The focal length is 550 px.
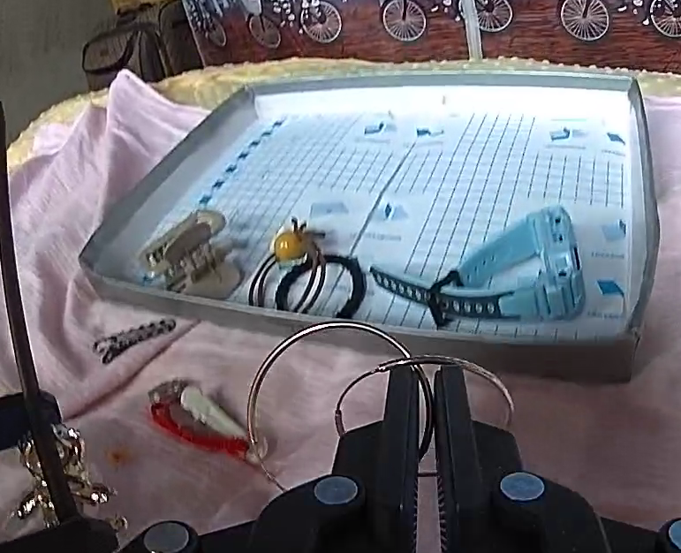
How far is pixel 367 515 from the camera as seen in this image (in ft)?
0.26

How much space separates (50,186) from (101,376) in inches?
10.06

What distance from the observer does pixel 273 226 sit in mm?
365

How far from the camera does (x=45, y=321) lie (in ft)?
1.10

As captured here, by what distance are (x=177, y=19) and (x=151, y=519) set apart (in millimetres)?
1443

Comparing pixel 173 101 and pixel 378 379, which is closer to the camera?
pixel 378 379

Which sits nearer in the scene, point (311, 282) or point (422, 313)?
point (422, 313)

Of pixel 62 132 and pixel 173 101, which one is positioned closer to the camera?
pixel 173 101

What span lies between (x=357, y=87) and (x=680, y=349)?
0.34m

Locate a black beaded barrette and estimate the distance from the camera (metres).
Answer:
(132, 340), 0.319 metres

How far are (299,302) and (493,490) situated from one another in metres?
0.23

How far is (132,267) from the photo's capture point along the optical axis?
1.260 ft

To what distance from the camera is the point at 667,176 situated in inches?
10.81

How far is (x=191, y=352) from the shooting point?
305 mm

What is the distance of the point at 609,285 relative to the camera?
25.0cm

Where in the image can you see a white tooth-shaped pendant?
(196,414)

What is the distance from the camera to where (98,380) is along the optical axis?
0.30 m

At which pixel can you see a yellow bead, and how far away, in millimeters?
(290,245), 317 millimeters

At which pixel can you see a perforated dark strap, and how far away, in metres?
(477, 308), 0.246 metres

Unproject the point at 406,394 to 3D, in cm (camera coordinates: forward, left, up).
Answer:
(10.7, -1.3, -2.4)

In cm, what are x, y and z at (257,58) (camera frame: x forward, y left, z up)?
(125.9, 21.8, 53.0)

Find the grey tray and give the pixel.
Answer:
(639,247)
